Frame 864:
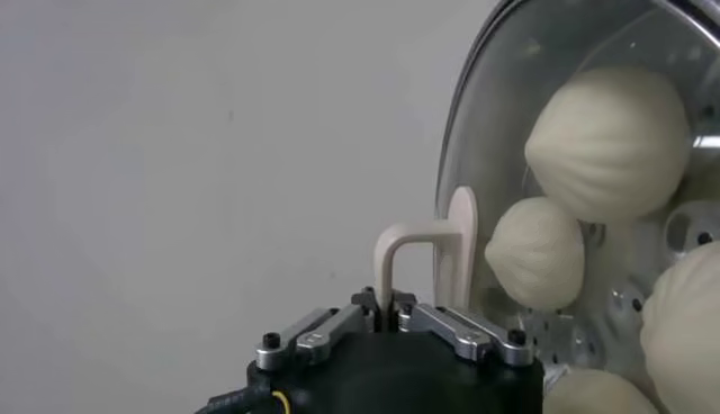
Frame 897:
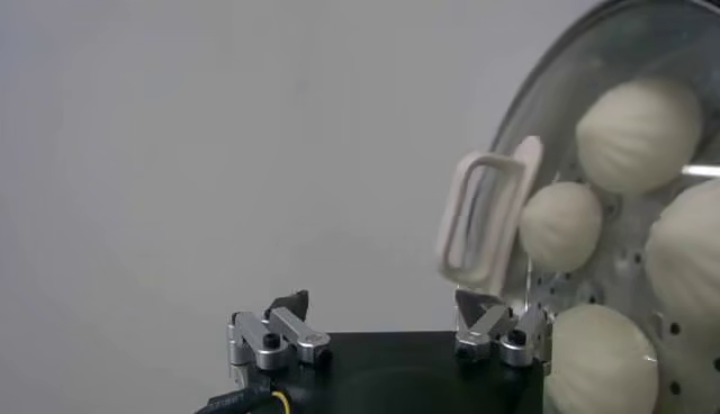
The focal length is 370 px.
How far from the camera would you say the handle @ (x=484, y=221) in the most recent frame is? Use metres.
0.358
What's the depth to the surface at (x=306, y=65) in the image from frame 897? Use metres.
0.561
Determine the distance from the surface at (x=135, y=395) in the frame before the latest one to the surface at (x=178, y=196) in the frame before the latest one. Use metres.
0.320
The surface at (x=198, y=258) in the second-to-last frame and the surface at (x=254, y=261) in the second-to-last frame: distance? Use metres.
0.081
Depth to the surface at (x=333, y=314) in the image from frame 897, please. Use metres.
0.601
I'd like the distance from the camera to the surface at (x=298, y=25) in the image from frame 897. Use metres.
0.555
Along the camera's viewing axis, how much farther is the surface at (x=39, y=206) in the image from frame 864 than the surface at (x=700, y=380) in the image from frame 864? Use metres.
0.409
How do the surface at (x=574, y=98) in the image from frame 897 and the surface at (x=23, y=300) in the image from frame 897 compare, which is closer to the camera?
surface at (x=574, y=98) in the image from frame 897
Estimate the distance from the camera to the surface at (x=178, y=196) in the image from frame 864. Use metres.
0.512
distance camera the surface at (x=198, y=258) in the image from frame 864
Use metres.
0.527
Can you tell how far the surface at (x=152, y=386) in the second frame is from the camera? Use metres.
0.610
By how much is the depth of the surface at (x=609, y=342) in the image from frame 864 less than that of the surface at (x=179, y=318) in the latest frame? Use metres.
0.397
